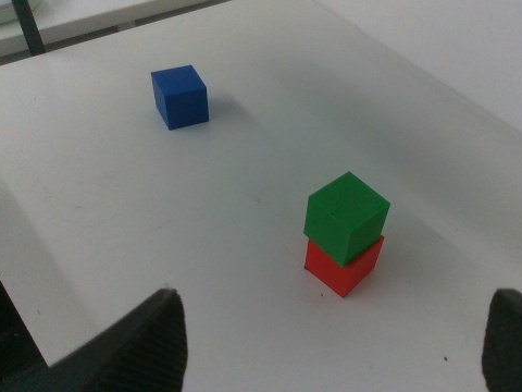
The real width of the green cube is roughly 66 mm.
